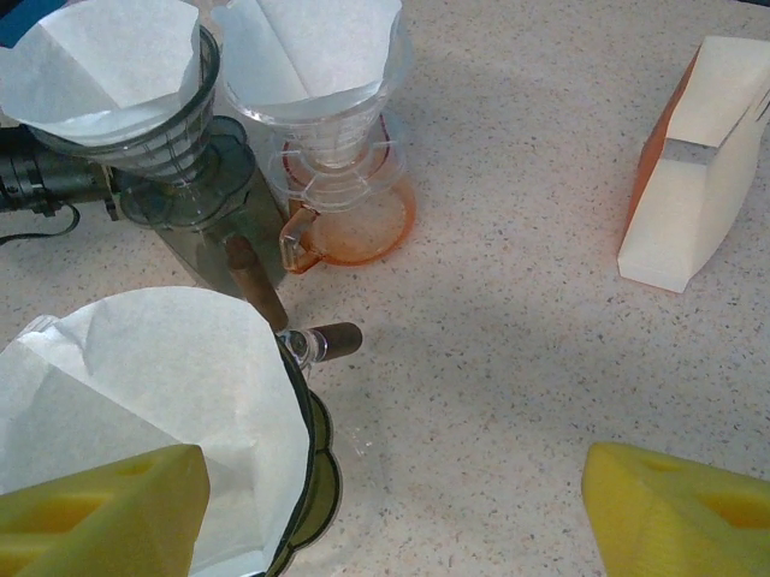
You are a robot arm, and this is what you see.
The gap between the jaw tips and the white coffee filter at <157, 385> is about 116 millimeters.
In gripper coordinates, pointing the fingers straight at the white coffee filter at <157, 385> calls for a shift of 86 millimeters left and 34 millimeters down.
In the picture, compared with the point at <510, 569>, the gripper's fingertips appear higher.
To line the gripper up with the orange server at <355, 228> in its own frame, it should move 29 millimeters left and 56 millimeters down.
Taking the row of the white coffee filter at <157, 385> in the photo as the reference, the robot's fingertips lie below it.
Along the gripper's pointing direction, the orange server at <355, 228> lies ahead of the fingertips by 314 millimeters.
